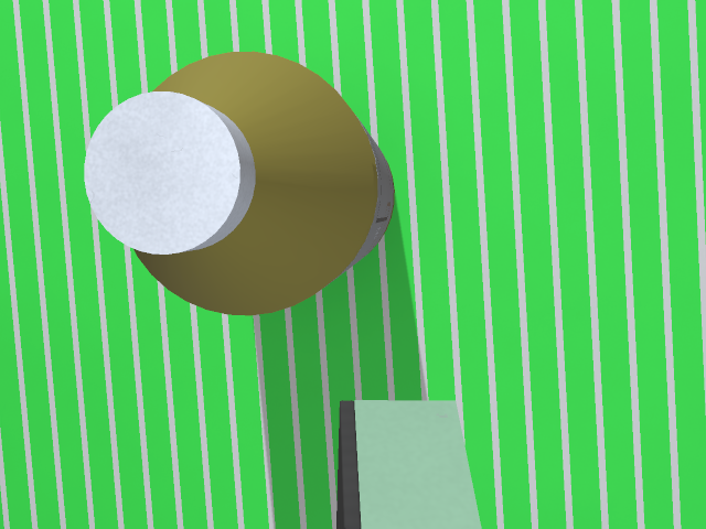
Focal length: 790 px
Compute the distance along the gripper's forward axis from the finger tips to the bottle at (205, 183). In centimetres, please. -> roughly 6.2cm
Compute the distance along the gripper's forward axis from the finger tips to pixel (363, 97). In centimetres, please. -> roughly 26.6cm
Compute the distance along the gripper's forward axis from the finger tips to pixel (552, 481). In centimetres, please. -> roughly 17.0cm
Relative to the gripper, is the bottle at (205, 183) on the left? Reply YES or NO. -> NO
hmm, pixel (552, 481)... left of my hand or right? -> right
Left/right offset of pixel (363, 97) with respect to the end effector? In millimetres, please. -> 56mm to the right
